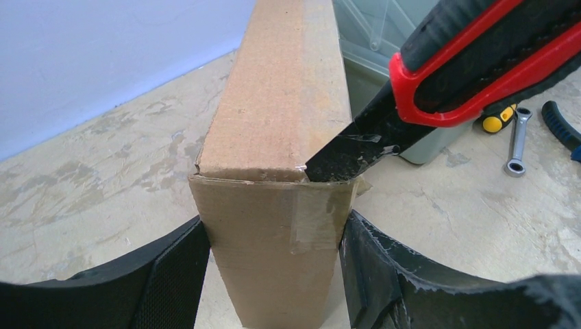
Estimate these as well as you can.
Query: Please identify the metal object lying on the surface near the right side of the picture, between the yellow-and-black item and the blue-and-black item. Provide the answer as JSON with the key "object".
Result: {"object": "wrench"}
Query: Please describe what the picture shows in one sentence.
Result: A black gripper is positioned around a long cardboard box on a pale surface, with a red-and-black bladed tool at the corner of the box and several other items in the background.
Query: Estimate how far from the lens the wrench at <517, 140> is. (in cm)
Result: ~36.1 centimetres.
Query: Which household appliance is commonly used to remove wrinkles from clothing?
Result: A clothes iron
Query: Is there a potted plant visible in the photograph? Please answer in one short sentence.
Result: No, there is no potted plant visible.
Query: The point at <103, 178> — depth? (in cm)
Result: ~36.1 centimetres.
